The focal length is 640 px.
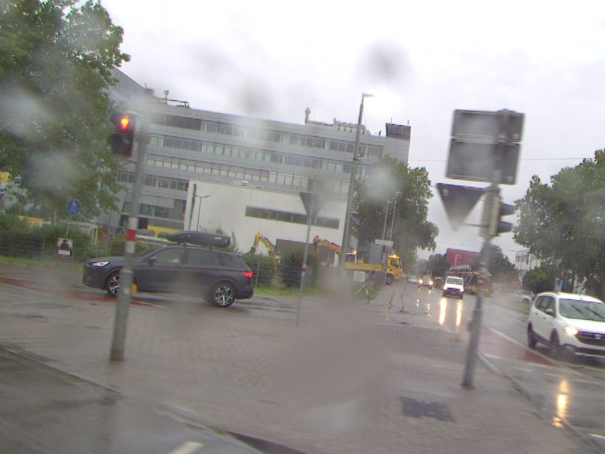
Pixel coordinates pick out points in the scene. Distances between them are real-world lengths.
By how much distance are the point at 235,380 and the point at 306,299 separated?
19253 millimetres

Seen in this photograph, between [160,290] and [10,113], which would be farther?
[10,113]

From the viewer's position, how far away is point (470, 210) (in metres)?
10.1

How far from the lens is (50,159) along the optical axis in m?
40.9

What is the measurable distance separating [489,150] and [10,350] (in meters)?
7.45

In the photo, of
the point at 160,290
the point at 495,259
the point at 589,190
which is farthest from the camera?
the point at 589,190

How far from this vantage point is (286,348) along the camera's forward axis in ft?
38.4

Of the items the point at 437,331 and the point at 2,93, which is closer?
the point at 437,331

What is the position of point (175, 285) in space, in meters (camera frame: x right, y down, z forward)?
(-3.51, 1.64, 18.90)

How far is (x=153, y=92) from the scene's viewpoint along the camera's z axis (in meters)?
9.10

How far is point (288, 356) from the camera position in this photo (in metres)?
10.8

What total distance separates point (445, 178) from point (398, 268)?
60423mm

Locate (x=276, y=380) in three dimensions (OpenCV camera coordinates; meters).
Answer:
(-0.33, 1.97, 8.54)

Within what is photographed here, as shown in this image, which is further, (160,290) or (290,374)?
(160,290)

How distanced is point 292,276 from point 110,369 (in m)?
24.9

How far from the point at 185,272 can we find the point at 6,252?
18.4 meters

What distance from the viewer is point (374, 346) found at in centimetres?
1384

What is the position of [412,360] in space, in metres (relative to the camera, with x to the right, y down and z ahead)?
(2.15, 2.50, 12.15)

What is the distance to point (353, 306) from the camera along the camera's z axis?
91.0 feet

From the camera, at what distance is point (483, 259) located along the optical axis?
9.93 metres

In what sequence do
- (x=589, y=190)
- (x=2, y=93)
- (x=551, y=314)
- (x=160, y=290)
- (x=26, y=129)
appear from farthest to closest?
(x=589, y=190), (x=26, y=129), (x=2, y=93), (x=160, y=290), (x=551, y=314)

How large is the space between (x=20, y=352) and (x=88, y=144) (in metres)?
29.4

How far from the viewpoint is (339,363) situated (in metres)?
10.6
